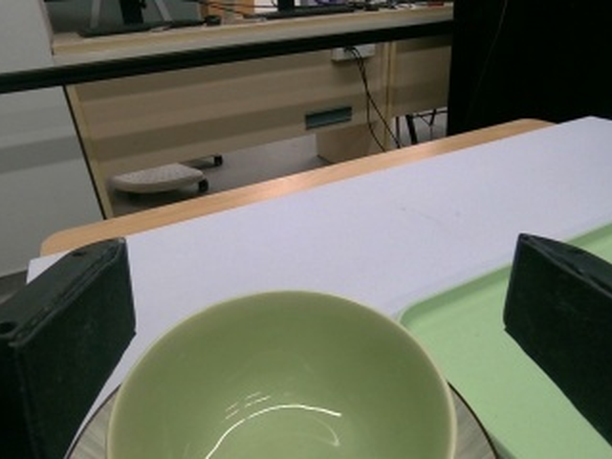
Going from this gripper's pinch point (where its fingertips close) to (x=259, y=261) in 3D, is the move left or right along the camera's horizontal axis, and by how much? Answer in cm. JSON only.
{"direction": "left", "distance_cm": 4.2}

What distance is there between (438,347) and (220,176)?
1799 mm

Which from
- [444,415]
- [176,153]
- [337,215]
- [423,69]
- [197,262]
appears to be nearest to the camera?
[444,415]

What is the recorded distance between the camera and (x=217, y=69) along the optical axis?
1.271 meters

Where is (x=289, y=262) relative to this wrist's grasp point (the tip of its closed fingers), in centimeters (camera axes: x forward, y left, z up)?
(23.9, 1.6, -2.1)

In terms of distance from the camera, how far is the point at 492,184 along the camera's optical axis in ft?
1.567

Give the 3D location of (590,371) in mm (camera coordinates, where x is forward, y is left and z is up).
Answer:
(78, -51, -26)

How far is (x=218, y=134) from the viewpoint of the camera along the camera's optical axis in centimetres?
137.5

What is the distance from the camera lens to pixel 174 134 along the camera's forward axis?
130.0 centimetres

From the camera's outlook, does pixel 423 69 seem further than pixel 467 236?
Yes

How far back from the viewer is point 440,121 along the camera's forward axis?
90.17 inches

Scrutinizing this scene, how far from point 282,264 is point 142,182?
1515mm

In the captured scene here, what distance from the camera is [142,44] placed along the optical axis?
1.089m

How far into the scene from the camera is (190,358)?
181 mm

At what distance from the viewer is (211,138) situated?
1.369 meters

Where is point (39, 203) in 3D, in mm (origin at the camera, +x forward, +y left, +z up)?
(1202, 812, 79)

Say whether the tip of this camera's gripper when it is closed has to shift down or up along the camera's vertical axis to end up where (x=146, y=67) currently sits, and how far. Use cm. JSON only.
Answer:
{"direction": "up", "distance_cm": 41.2}

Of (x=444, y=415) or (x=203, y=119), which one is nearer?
(x=444, y=415)

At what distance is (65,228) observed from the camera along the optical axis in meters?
1.269

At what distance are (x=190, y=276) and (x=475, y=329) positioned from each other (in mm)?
217

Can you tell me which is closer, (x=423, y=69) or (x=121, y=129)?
(x=121, y=129)

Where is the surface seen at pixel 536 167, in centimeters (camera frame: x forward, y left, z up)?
(51.6, -27.5, 7.5)

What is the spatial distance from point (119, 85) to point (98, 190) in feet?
1.101

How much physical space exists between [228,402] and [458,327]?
16.2cm

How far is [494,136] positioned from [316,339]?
608mm

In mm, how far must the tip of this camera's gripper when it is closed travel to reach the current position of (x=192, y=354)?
98

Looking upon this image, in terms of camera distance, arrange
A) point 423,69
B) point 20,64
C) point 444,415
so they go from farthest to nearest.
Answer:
point 423,69 > point 20,64 > point 444,415
